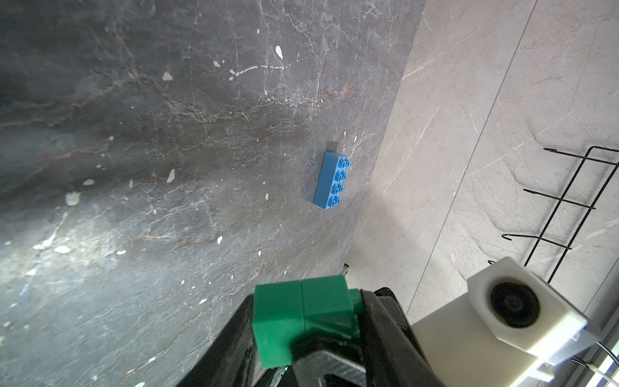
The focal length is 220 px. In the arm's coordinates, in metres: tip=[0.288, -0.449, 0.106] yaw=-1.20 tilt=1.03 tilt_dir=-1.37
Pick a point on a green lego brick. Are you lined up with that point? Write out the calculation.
Green lego brick: pixel (302, 315)
Going straight down, the gripper lands at: (189, 229)
Offset right in the picture ≈ -0.012 m, ignoring height (the point only appears right of the landing spot because of the viewpoint)
Offset up in the picture ≈ 0.021 m, ignoring height (the point only appears below the landing spot because of the viewpoint)
Picture right, in the arm's axes = (cos(yaw), sin(yaw)) = (cos(-1.20), sin(-1.20)) = (0.362, -0.932)
Picture up, in the arm's axes = (-sin(yaw), cos(yaw)) = (0.932, 0.362)
Move = offset right × picture right + offset up × picture up = -0.012 × (0.362, -0.932) + 0.021 × (0.932, 0.362) = (0.015, 0.019) m
New position = tip + move = (0.288, -0.449) + (0.015, 0.019) = (0.303, -0.430) m
Length of the move = √(0.015² + 0.019²) = 0.024 m
Lined up (within 0.02 m)? 0.024 ≥ 0.02, so no
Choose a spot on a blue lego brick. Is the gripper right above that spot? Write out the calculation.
Blue lego brick: pixel (329, 181)
Going straight down, the gripper lands at: (189, 229)
Offset right in the picture ≈ 0.151 m
Offset up in the picture ≈ -0.047 m, ignoring height (the point only appears above the landing spot because of the viewpoint)
Picture right, in the arm's axes = (cos(yaw), sin(yaw)) = (cos(-1.20), sin(-1.20)) = (0.362, -0.932)
Picture up, in the arm's axes = (-sin(yaw), cos(yaw)) = (0.932, 0.362)
Move = offset right × picture right + offset up × picture up = 0.151 × (0.362, -0.932) + (-0.047) × (0.932, 0.362) = (0.011, -0.158) m
New position = tip + move = (0.288, -0.449) + (0.011, -0.158) = (0.299, -0.607) m
Length of the move = √(0.011² + (-0.158)²) = 0.158 m
Lined up (within 0.02 m)? 0.158 ≥ 0.02, so no
